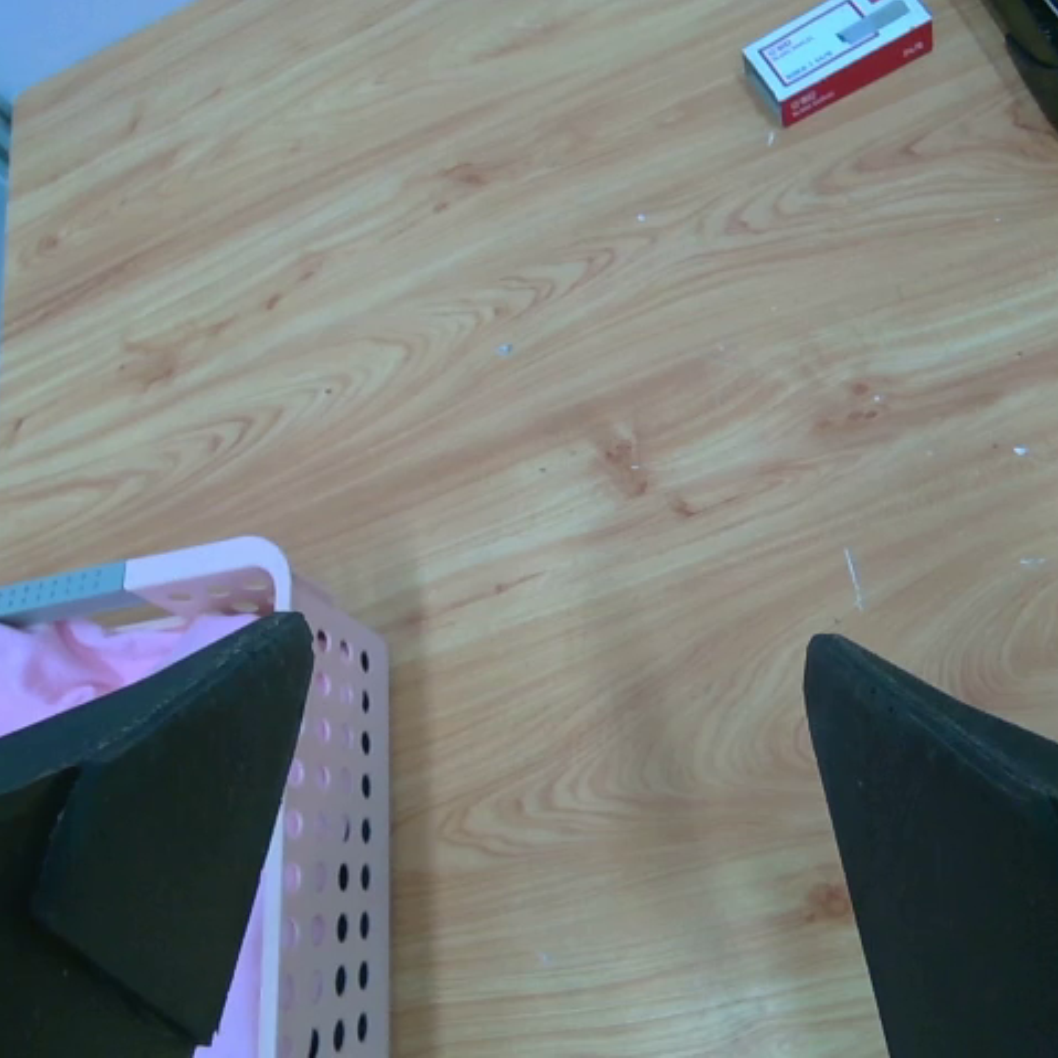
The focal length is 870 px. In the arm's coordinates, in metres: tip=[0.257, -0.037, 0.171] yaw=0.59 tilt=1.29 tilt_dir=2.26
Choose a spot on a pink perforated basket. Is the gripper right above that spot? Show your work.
Pink perforated basket: at (325, 886)
Spot straight below the gripper: (710, 769)
Error right in the picture ≈ -0.110 m
Error up in the picture ≈ -0.040 m
Picture right, in the arm's axes = (cos(yaw), sin(yaw)) = (cos(0.59), sin(0.59)) = (0.831, 0.556)
Picture up, in the arm's axes = (-sin(yaw), cos(yaw)) = (-0.556, 0.831)
Move = error right × picture right + error up × picture up = -0.110 × (0.831, 0.556) + (-0.040) × (-0.556, 0.831) = (-0.069, -0.094) m
Target = tip + move = (0.257, -0.037) + (-0.069, -0.094) = (0.188, -0.131) m
Length of the move = √((-0.069)² + (-0.094)²) = 0.117 m
Lined up (within 0.02 m)? 0.117 ≥ 0.02, so no
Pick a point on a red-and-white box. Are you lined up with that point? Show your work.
Red-and-white box: at (844, 43)
Spot straight below the gripper: (710, 769)
Error right in the picture ≈ 0.075 m
Error up in the picture ≈ 0.289 m
Picture right, in the arm's axes = (cos(yaw), sin(yaw)) = (cos(0.59), sin(0.59)) = (0.831, 0.556)
Picture up, in the arm's axes = (-sin(yaw), cos(yaw)) = (-0.556, 0.831)
Move = error right × picture right + error up × picture up = 0.075 × (0.831, 0.556) + 0.289 × (-0.556, 0.831) = (-0.098, 0.282) m
Target = tip + move = (0.257, -0.037) + (-0.098, 0.282) = (0.159, 0.245) m
Length of the move = √((-0.098)² + 0.282²) = 0.299 m
Lined up (within 0.02 m)? 0.299 ≥ 0.02, so no
